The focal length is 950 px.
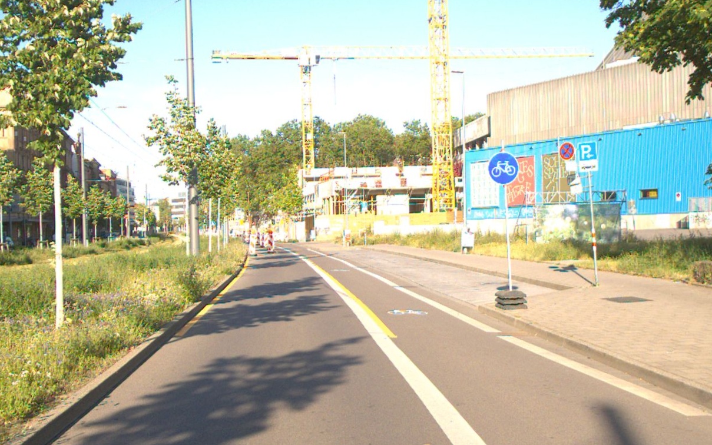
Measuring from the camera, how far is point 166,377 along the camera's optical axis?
32.1 feet

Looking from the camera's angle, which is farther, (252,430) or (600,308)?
(600,308)

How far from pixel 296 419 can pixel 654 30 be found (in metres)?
16.4

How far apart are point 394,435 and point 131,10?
27.3ft

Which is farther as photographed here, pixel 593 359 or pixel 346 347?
pixel 346 347

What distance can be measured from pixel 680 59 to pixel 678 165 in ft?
183

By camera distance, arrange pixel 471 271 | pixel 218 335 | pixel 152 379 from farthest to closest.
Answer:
1. pixel 471 271
2. pixel 218 335
3. pixel 152 379

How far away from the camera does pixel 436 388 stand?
9.22m

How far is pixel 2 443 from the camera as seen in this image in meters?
6.24

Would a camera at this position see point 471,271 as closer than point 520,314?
No

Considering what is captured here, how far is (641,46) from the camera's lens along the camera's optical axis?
2065 centimetres

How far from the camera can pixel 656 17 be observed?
1983 cm

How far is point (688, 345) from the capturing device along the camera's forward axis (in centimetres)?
1148

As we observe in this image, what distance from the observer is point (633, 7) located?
69.6 feet

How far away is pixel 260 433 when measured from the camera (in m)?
7.10

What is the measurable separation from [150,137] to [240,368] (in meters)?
22.3

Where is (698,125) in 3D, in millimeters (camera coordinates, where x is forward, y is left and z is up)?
(72328, -25716, 6967)

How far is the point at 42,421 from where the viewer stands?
6.93m

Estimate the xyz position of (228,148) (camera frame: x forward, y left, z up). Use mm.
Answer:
(42733, 5744, 3189)

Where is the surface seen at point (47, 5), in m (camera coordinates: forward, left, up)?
(12.95, 4.24, 2.84)

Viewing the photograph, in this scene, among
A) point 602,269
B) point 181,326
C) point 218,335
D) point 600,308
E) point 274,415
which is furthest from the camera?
point 602,269

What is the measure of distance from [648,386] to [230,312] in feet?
31.2

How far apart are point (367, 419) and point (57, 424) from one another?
7.90 feet
